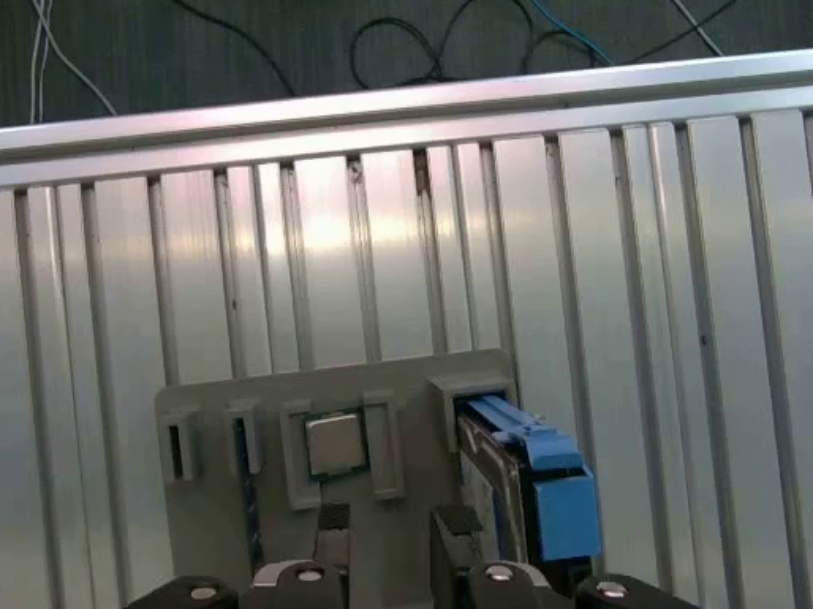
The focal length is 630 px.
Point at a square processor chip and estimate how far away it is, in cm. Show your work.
Location: (336, 442)
Opposite edges: (331, 416), (339, 474)
Span in the image = √((339 - 331)² + (474 - 416)²) = 59 px
Real span ≈ 3.3 cm
Distance from the camera = focal length · real span / span in the image = 630 · 3.3 / 59 = 35.2 cm
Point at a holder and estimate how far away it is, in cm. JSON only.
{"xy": [396, 388], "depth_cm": 36.1}
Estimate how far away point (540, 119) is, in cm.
37.6
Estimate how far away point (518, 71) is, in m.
1.223
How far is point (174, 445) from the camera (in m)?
0.342
